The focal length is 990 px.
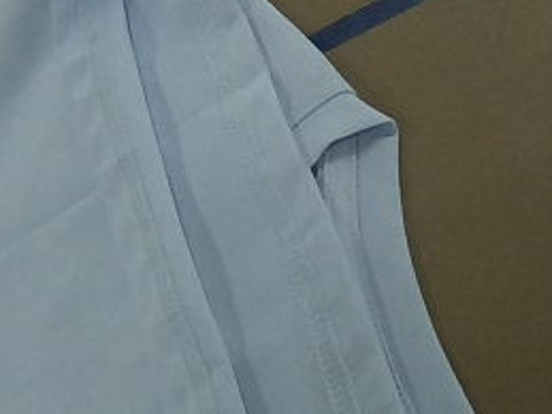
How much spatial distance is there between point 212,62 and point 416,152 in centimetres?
9.2

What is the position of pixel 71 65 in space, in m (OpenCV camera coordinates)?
(-0.080, -0.056, 0.395)

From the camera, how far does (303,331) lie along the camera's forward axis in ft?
0.991

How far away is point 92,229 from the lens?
1.167 feet

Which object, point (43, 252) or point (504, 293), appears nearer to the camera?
point (504, 293)

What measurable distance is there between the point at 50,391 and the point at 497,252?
15.7 centimetres

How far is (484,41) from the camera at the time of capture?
12.43 inches

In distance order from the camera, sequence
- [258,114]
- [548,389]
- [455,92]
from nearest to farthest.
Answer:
[548,389] → [455,92] → [258,114]

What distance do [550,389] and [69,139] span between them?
20.6cm

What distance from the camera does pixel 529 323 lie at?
27.3cm

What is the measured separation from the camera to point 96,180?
1.192ft

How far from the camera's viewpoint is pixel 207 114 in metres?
0.354

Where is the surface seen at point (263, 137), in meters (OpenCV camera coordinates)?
(-0.004, -0.024, 0.338)

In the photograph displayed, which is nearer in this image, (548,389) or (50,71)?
(548,389)

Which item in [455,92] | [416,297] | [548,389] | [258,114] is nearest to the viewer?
[548,389]

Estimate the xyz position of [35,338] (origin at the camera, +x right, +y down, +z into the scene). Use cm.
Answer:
(-8.3, 4.6, 34.9)

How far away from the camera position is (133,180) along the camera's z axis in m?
0.355

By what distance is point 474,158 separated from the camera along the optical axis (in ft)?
0.987

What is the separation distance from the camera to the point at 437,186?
303 mm

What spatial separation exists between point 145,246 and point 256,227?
41mm

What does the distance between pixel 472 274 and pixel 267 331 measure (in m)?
0.067

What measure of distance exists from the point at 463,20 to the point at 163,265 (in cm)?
12.9

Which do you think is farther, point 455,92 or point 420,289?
point 455,92
